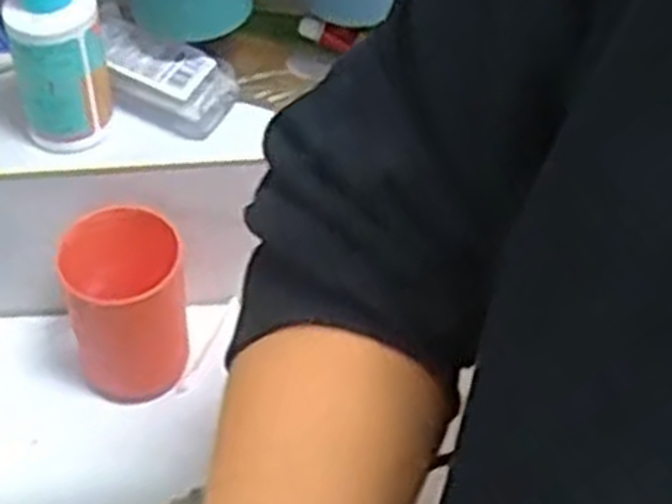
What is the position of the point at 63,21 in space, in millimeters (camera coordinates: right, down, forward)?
(-138, -117, 536)

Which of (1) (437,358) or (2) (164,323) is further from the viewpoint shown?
(2) (164,323)

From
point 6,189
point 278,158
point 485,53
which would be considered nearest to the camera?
point 485,53

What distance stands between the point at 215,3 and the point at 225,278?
172 millimetres

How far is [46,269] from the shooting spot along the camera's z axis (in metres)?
0.632

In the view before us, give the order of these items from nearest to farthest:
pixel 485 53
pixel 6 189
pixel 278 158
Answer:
pixel 485 53 < pixel 278 158 < pixel 6 189

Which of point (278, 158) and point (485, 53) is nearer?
point (485, 53)

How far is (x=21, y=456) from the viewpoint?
23.86 inches

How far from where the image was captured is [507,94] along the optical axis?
0.942ft

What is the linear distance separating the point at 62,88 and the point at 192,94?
73 mm

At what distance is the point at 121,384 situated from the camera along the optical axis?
60.2 centimetres

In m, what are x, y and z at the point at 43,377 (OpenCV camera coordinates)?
(-0.172, 0.074, 0.631)

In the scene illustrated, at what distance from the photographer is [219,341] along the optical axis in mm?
656

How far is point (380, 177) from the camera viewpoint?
0.318 metres

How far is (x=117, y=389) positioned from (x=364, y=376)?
300mm

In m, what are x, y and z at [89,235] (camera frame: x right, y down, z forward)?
(-0.133, -0.009, 0.579)

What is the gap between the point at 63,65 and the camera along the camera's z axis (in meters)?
0.546

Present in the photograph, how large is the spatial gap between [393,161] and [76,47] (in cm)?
28.2

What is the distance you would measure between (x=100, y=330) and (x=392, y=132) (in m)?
0.313

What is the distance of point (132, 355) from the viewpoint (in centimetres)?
59.7

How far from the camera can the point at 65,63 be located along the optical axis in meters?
0.546

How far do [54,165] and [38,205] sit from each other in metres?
0.024

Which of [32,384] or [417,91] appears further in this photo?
[32,384]
